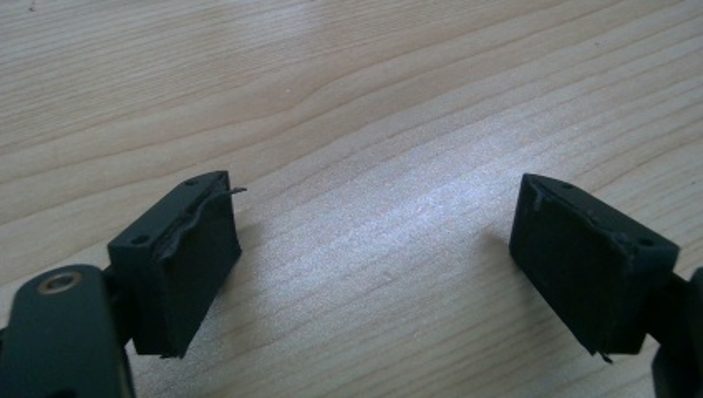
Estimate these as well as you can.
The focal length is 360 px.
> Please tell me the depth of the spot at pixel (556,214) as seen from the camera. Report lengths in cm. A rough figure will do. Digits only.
7
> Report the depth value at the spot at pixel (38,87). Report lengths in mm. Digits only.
126
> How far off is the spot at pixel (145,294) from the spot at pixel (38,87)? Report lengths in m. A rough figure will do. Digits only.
0.11
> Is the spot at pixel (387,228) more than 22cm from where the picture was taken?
No.
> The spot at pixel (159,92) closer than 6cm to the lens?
No.
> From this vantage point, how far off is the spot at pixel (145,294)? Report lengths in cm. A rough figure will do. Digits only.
6
